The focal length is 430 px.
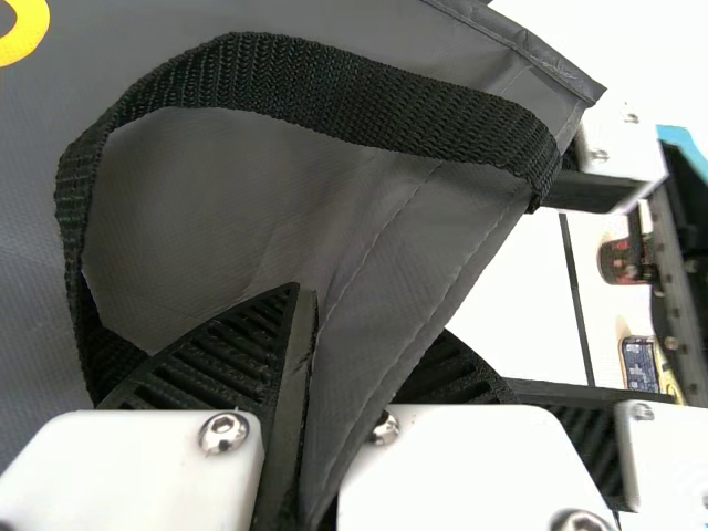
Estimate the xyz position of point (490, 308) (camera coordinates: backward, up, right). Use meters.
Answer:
(-0.450, -0.052, 0.142)

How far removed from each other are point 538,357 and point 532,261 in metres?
0.109

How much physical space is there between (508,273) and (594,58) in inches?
12.63

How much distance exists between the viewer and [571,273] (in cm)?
53.3

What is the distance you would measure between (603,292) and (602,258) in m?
0.046

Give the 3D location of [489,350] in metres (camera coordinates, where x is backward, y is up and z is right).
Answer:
(-0.440, -0.093, 0.138)

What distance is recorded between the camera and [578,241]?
551 mm

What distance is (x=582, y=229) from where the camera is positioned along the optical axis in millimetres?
561

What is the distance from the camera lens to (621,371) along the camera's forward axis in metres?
0.560

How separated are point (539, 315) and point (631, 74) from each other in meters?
0.404

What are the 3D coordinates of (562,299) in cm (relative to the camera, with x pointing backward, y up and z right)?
(-51.6, -4.9, 25.1)

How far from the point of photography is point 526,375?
46.2cm

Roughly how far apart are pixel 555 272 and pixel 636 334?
0.559 feet

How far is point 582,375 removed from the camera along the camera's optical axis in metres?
0.515

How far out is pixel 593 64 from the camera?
0.566m

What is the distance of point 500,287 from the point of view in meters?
0.461

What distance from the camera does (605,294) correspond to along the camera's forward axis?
56.7 centimetres
